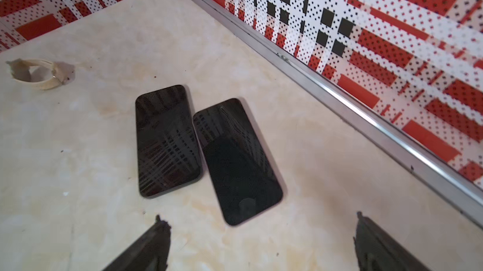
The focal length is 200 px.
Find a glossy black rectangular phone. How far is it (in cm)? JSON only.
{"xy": [243, 178], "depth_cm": 23.0}
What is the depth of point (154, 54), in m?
0.343
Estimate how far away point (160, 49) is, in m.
0.349
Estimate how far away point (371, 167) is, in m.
0.242
